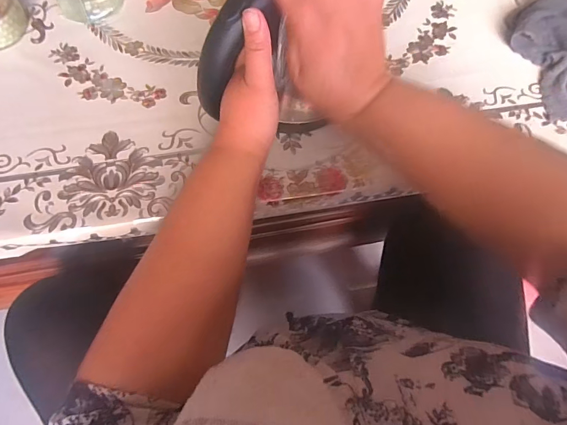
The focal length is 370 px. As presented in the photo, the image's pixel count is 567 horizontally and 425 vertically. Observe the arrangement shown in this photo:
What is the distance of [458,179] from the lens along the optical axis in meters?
0.307

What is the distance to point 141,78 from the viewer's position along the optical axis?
1.438 feet

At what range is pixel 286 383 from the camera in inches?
9.22

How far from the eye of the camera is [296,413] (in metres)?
0.216

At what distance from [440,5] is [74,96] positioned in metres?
0.519

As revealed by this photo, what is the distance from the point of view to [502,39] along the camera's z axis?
21.04 inches

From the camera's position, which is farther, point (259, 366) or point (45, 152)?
point (45, 152)

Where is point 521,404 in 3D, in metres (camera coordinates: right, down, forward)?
(0.118, 0.097, 0.215)

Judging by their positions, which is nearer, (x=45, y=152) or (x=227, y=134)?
(x=227, y=134)

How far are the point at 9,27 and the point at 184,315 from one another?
0.434m

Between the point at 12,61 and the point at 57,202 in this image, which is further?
the point at 12,61

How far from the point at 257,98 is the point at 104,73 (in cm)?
26.3

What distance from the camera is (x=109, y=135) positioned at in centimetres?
40.5

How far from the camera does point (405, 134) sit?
0.316m

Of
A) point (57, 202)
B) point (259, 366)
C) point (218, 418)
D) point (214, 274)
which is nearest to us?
point (218, 418)

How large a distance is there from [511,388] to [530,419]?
0.068ft

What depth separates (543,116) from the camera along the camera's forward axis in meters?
0.499

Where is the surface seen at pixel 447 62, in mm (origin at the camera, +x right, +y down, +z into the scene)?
(211, -200, 505)

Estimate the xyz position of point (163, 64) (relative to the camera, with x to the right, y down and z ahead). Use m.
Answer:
(-0.157, -0.192, 0.450)

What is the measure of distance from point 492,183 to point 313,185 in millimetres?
174

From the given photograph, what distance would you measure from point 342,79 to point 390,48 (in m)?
0.251

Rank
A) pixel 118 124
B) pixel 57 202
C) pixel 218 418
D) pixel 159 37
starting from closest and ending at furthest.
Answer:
pixel 218 418 → pixel 57 202 → pixel 118 124 → pixel 159 37

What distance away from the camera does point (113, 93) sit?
0.425 metres
